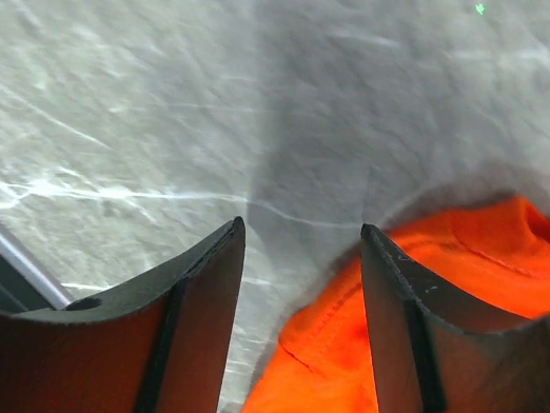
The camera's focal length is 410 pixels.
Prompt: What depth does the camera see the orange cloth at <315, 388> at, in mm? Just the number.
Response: 195

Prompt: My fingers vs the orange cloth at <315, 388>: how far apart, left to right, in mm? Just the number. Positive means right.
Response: 5

